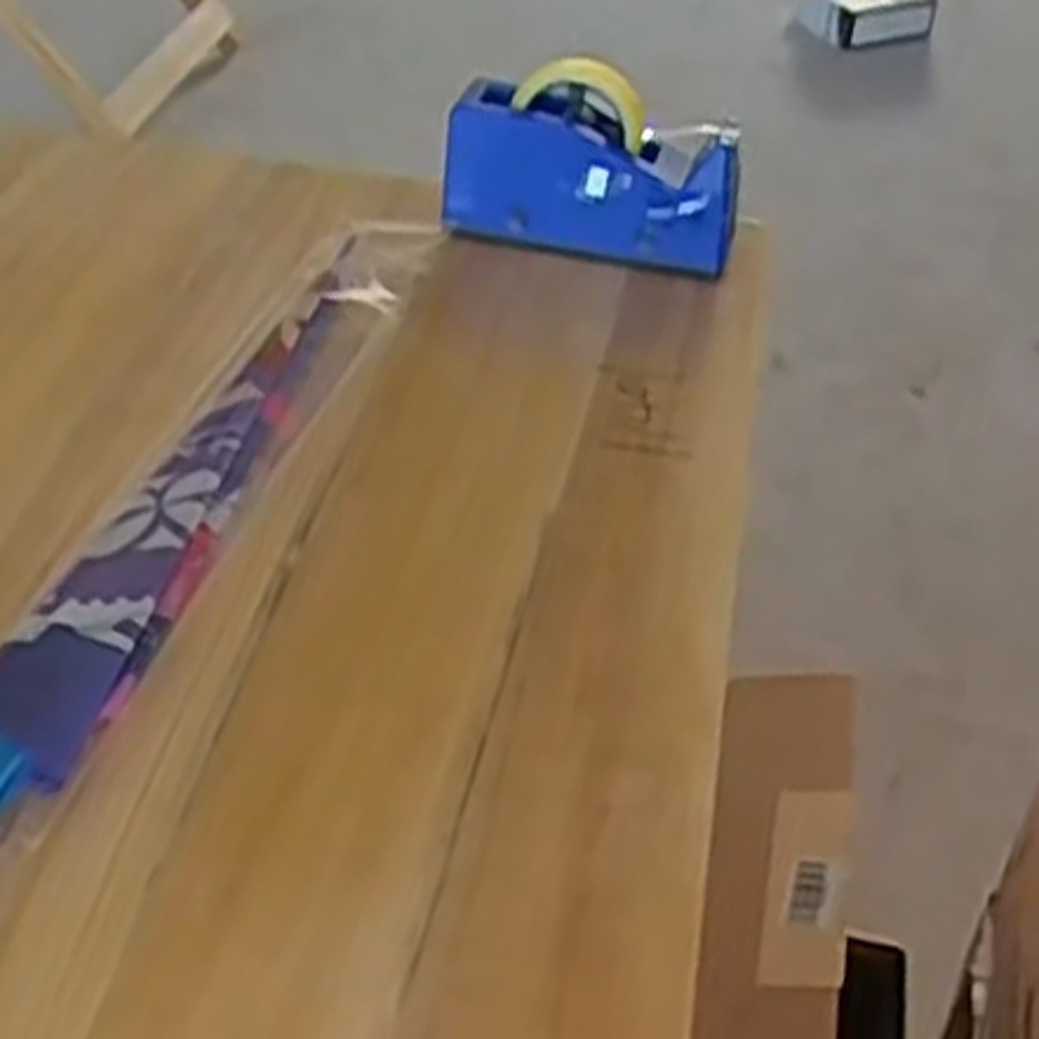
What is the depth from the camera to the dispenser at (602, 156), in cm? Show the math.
Edge pixels: (445, 131), (739, 184)
True span across the line of sight: about 20.4 cm
Span in the image = sqrt((739 - 445)^2 + (184 - 131)^2) = 299 px
Focal length: about 1580 px
Distance = focal length * true span / span in the image = 1580 * 20.4 / 299 = 107.8 cm
